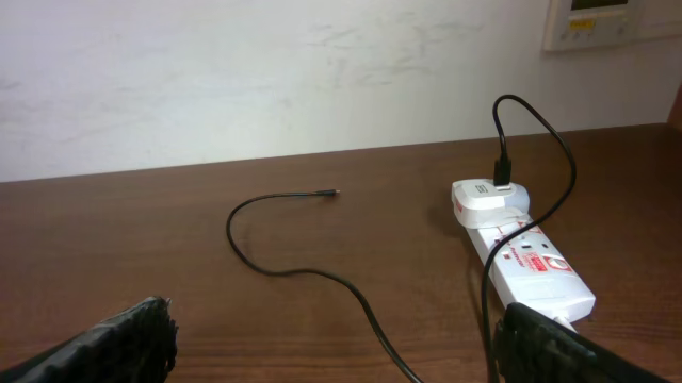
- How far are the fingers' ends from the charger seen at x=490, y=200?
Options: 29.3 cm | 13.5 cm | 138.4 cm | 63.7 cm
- 29.3 cm
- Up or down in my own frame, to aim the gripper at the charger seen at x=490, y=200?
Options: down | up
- down
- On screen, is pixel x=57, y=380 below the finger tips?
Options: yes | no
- yes
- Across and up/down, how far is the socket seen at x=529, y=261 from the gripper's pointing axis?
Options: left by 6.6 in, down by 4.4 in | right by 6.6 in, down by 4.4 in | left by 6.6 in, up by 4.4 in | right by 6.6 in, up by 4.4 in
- right by 6.6 in, down by 4.4 in
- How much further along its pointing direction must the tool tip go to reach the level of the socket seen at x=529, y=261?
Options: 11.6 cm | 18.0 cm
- 18.0 cm
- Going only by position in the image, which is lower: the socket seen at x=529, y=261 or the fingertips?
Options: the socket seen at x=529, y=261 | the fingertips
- the fingertips
